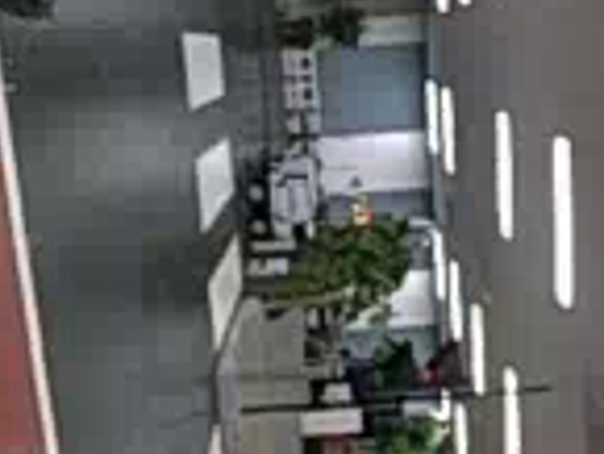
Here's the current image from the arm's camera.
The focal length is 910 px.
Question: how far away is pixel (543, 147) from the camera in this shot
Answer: 7188 millimetres

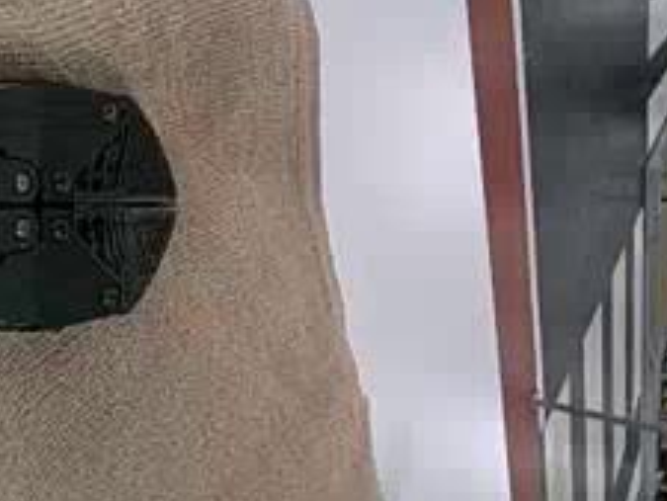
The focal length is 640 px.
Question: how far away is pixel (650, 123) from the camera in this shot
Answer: 6134 millimetres

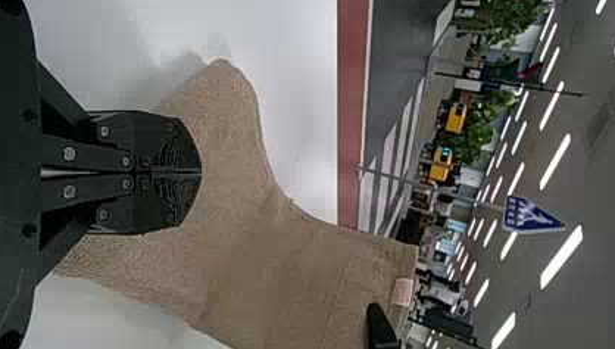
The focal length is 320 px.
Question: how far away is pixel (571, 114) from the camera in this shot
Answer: 5988 millimetres

